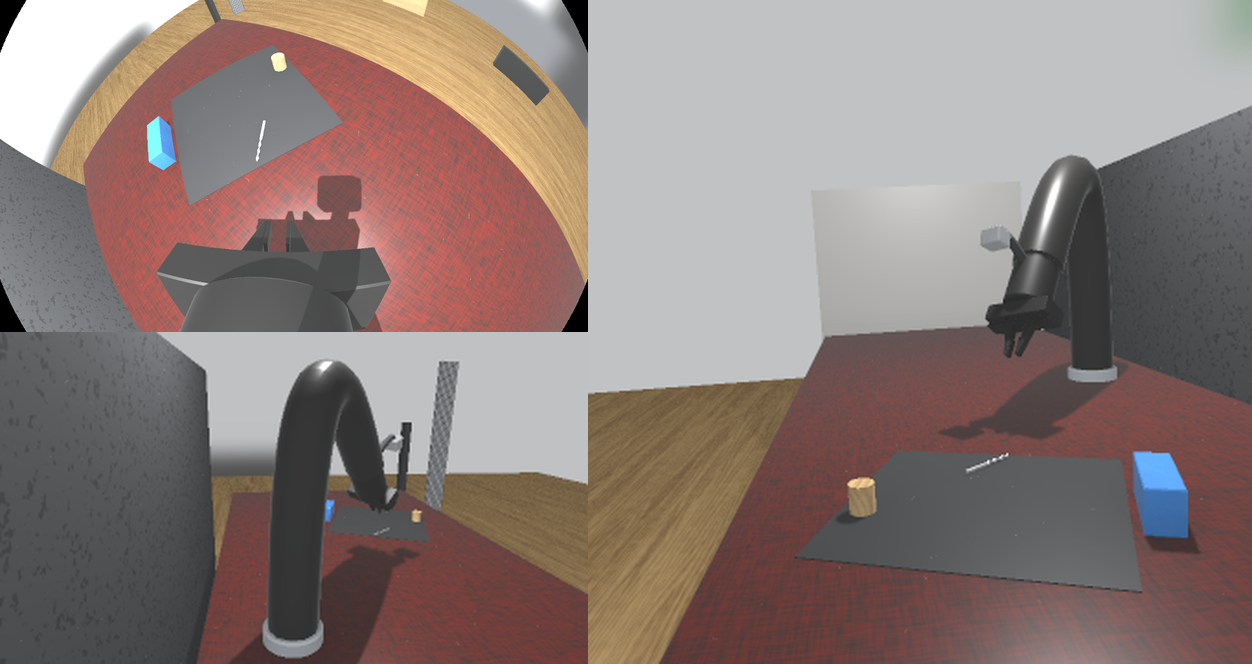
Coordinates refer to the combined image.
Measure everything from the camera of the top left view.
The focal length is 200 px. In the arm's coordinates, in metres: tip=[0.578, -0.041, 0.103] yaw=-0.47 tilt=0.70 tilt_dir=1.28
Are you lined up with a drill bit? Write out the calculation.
Drill bit: pixel (260, 139)
Going straight down, the gripper lands at: (296, 232)
Error right in the picture: about -0.054 m
Error up in the picture: about 0.134 m
Picture right, in the arm's axes = (cos(yaw), sin(yaw)) = (cos(-0.47), sin(-0.47)) = (0.892, -0.453)
Picture up, in the arm's axes = (-sin(yaw), cos(yaw)) = (0.453, 0.892)
Move = error right * picture right + error up * picture up = -0.054 * (0.892, -0.453) + 0.134 * (0.453, 0.892) = (0.013, 0.144) m
New position = tip + move = (0.578, -0.041) + (0.013, 0.144) = (0.591, 0.103) m
Distance to move = sqrt(0.013^2 + 0.144^2) = 0.145 m
Lined up (within 0.02 m)? 0.145 >= 0.02, so no
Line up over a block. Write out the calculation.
Block: pixel (161, 144)
Going straight down, the gripper lands at: (296, 232)
Error right in the picture: about -0.223 m
Error up in the picture: about 0.125 m
Picture right, in the arm's axes = (cos(yaw), sin(yaw)) = (cos(-0.47), sin(-0.47)) = (0.892, -0.453)
Picture up, in the arm's axes = (-sin(yaw), cos(yaw)) = (0.453, 0.892)
Move = error right * picture right + error up * picture up = -0.223 * (0.892, -0.453) + 0.125 * (0.453, 0.892) = (-0.142, 0.213) m
New position = tip + move = (0.578, -0.041) + (-0.142, 0.213) = (0.436, 0.172) m
Distance to move = sqrt((-0.142)^2 + 0.213^2) = 0.256 m
Lined up before moving (within 0.02 m)? 0.256 >= 0.02, so no
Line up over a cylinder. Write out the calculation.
Cylinder: pixel (278, 62)
Going straight down, the gripper lands at: (296, 232)
Error right in the picture: about -0.028 m
Error up in the picture: about 0.289 m
Picture right, in the arm's axes = (cos(yaw), sin(yaw)) = (cos(-0.47), sin(-0.47)) = (0.892, -0.453)
Picture up, in the arm's axes = (-sin(yaw), cos(yaw)) = (0.453, 0.892)
Move = error right * picture right + error up * picture up = -0.028 * (0.892, -0.453) + 0.289 * (0.453, 0.892) = (0.106, 0.270) m
New position = tip + move = (0.578, -0.041) + (0.106, 0.270) = (0.684, 0.229) m
Distance to move = sqrt(0.106^2 + 0.270^2) = 0.290 m
Lined up before moving (within 0.02 m)? 0.290 >= 0.02, so no
